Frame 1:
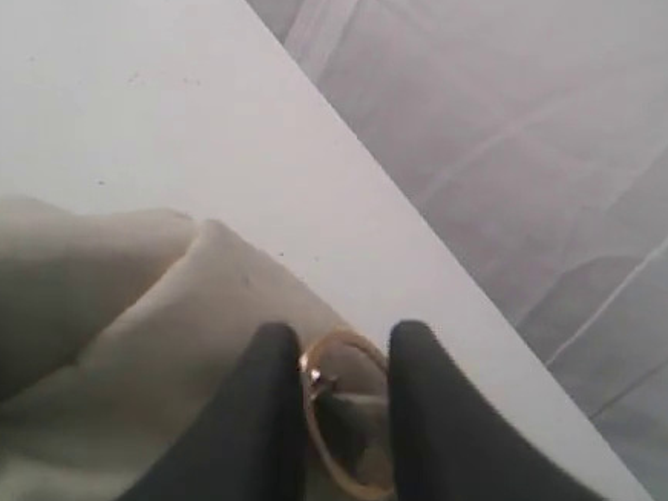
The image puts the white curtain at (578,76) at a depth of 53.3cm.
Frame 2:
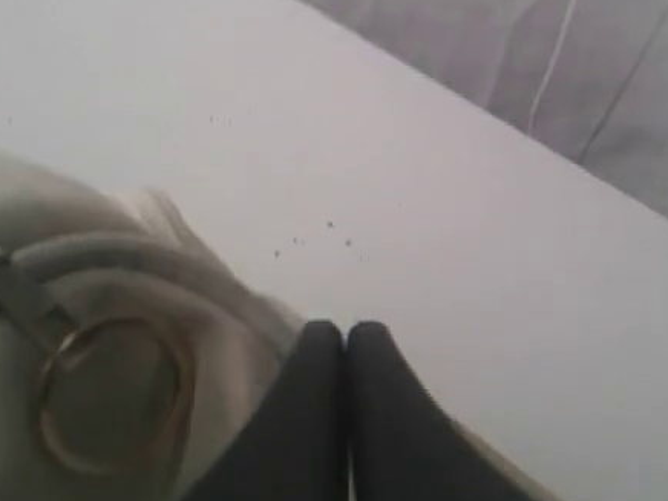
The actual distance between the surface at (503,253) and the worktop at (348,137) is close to 11.6cm.
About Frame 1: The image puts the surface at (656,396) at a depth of 54.1cm.
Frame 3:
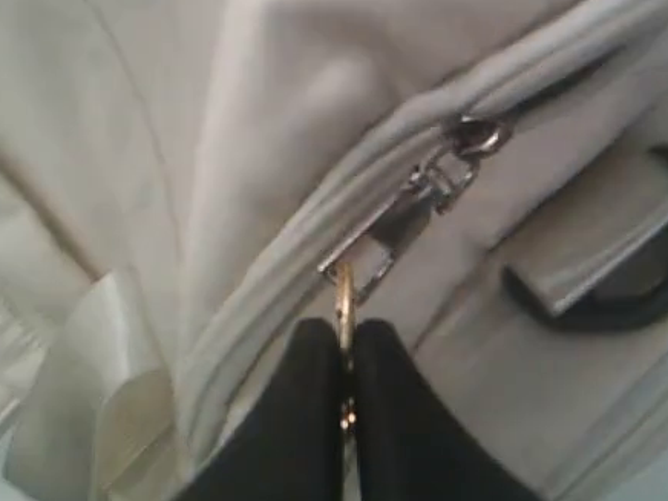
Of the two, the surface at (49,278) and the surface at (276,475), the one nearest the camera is the surface at (276,475).
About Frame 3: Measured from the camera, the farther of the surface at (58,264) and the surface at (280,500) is the surface at (58,264).
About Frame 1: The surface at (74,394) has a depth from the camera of 12.7cm.
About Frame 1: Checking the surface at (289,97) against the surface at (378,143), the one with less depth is the surface at (289,97).
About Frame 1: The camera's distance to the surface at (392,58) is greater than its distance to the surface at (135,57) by 13.3cm.
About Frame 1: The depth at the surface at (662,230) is 51.2cm.
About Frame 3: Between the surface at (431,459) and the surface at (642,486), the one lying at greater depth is the surface at (642,486).
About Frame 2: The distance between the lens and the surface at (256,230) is 40.2cm.
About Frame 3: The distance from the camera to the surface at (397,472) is 7.8cm.
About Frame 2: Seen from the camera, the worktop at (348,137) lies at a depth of 45.2cm.
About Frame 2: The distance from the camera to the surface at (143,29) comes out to 49.4cm.
